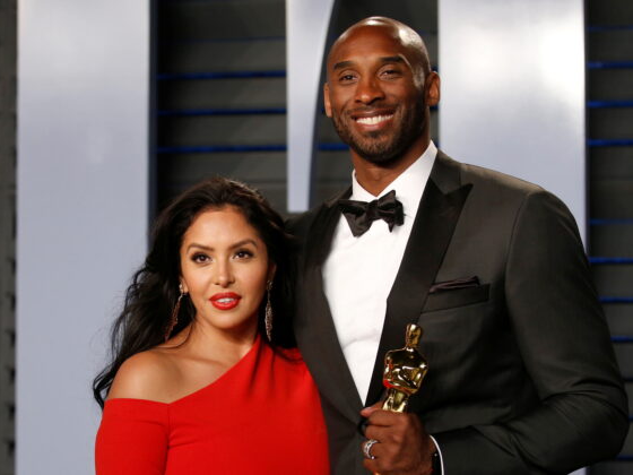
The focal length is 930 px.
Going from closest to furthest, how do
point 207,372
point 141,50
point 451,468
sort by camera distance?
point 451,468, point 207,372, point 141,50

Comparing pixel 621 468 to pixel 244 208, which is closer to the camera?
pixel 244 208

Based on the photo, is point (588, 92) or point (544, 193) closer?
point (544, 193)

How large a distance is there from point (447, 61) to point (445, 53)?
0.09ft

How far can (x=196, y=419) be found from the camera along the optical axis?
2.18 metres

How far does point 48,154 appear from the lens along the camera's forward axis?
3.37 metres

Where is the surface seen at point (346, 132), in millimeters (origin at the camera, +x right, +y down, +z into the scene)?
(70, -244, 2173)

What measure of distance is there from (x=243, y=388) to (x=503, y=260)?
0.70 metres

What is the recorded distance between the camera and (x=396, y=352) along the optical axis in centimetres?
184

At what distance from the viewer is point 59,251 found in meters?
3.37

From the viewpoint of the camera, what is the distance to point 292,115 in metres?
3.27

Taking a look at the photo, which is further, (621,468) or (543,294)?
(621,468)

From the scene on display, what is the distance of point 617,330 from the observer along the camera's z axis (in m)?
3.36

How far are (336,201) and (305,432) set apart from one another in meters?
0.58

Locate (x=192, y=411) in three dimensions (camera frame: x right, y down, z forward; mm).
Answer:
(-291, 409, 2189)

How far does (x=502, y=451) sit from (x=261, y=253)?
75 centimetres

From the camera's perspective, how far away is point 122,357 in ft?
7.95

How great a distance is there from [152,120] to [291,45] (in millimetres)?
562

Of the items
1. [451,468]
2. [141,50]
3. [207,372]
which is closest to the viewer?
[451,468]

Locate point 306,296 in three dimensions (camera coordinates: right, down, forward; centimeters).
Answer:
(-2, 14, 226)

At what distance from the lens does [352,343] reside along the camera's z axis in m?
2.16

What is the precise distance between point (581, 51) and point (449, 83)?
17.3 inches

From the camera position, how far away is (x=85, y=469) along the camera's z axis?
332 centimetres
